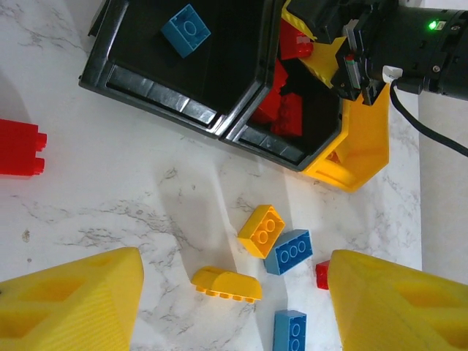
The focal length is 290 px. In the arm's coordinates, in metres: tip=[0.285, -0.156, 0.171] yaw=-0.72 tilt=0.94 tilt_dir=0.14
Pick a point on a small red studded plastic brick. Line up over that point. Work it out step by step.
Small red studded plastic brick: pixel (22, 140)
Going straight down, the gripper lands at: (95, 234)
Offset right in the picture: about -0.053 m
Offset up in the picture: about 0.057 m
Picture right, in the arm's axes = (cos(yaw), sin(yaw)) = (cos(-0.72), sin(-0.72)) = (0.752, -0.659)
Picture up, in the arm's axes = (-sin(yaw), cos(yaw)) = (0.659, 0.752)
Move = offset right * picture right + offset up * picture up = -0.053 * (0.752, -0.659) + 0.057 * (0.659, 0.752) = (-0.002, 0.078) m
Target = tip + move = (0.285, -0.156) + (-0.002, 0.078) = (0.283, -0.078) m
Distance to move = sqrt((-0.002)^2 + 0.078^2) = 0.078 m
Lined up already (within 0.02 m)? 0.078 >= 0.02, so no
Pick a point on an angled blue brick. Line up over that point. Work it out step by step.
Angled blue brick: pixel (289, 322)
Going straight down, the gripper lands at: (95, 234)
Offset right in the picture: about 0.200 m
Offset up in the picture: about -0.100 m
Picture right, in the arm's axes = (cos(yaw), sin(yaw)) = (cos(-0.72), sin(-0.72)) = (0.752, -0.659)
Picture up, in the arm's axes = (-sin(yaw), cos(yaw)) = (0.659, 0.752)
Move = offset right * picture right + offset up * picture up = 0.200 * (0.752, -0.659) + (-0.100) * (0.659, 0.752) = (0.085, -0.207) m
Target = tip + move = (0.285, -0.156) + (0.085, -0.207) = (0.370, -0.363) m
Distance to move = sqrt(0.085^2 + (-0.207)^2) = 0.224 m
Lined up already (within 0.02 m)? 0.224 >= 0.02, so no
